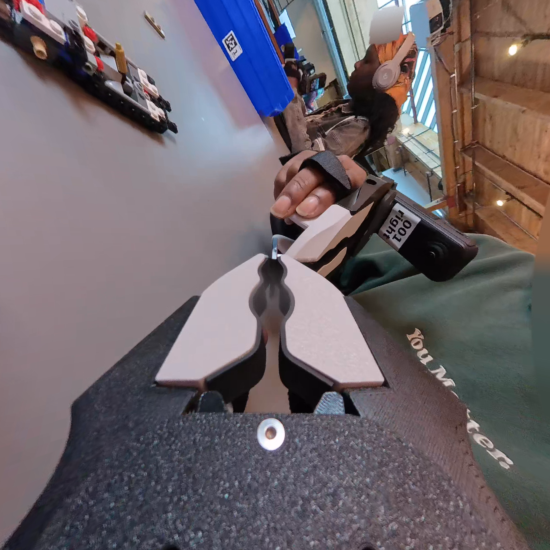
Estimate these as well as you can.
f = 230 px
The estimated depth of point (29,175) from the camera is 10.8 cm.
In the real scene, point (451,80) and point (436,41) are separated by 82.9 cm, point to point.
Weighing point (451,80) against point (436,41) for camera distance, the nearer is point (436,41).
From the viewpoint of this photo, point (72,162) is 12.7 cm away.
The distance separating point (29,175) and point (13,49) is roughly 7.7 cm.
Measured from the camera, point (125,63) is 16.6 cm away.
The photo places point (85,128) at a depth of 14.2 cm.
